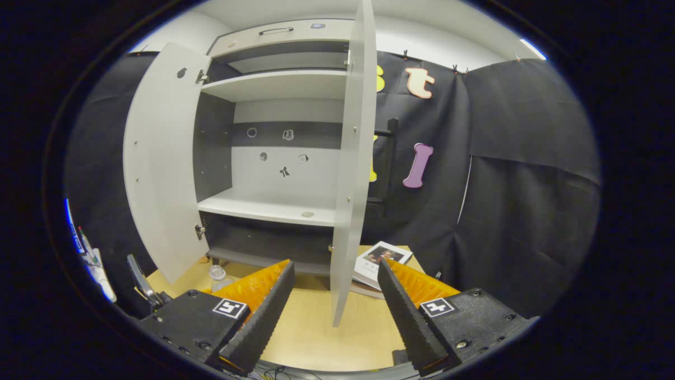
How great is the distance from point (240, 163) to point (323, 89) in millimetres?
474

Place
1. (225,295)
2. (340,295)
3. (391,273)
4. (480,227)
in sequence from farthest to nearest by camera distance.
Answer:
(480,227) → (340,295) → (391,273) → (225,295)

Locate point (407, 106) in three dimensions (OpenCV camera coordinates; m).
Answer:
(0.381, -0.511, 0.829)

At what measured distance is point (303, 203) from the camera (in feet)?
2.02

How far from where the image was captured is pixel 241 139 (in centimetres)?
64.9

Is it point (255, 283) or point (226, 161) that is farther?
point (226, 161)

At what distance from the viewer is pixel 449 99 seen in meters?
0.79

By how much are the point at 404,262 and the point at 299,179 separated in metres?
0.56

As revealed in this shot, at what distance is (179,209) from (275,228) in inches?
19.72

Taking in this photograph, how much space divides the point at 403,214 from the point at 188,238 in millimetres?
1057

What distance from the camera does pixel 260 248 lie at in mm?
645

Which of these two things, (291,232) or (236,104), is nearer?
(236,104)

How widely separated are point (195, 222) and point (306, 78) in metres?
0.61

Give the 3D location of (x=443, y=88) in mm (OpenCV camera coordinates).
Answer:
(639, -689, 776)

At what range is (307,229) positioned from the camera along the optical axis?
829mm

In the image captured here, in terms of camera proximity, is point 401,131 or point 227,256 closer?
point 227,256

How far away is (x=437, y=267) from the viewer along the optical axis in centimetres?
110.5

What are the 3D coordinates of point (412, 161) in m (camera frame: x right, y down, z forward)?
(0.409, -0.174, 0.913)

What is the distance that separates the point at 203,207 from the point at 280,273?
1.698 ft

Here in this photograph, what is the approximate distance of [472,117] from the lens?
0.78m

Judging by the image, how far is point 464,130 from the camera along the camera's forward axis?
32.59 inches

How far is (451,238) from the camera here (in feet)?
3.36

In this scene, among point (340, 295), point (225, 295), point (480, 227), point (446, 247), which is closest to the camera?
point (225, 295)
